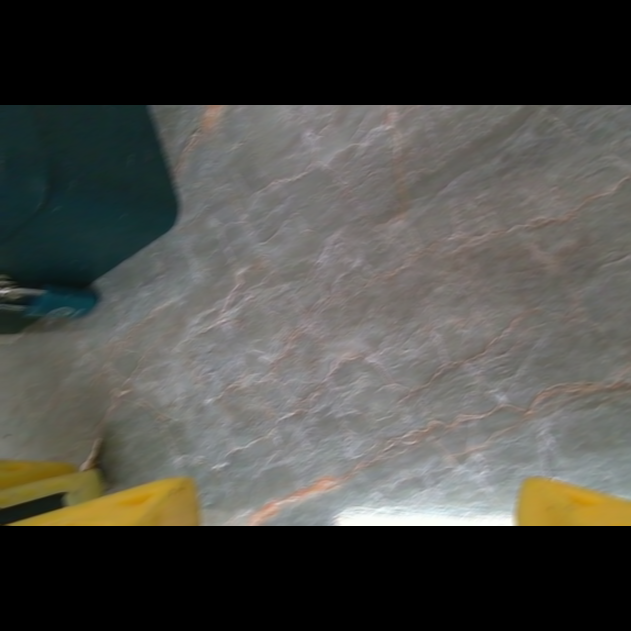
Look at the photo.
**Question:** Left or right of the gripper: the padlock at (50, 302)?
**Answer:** left

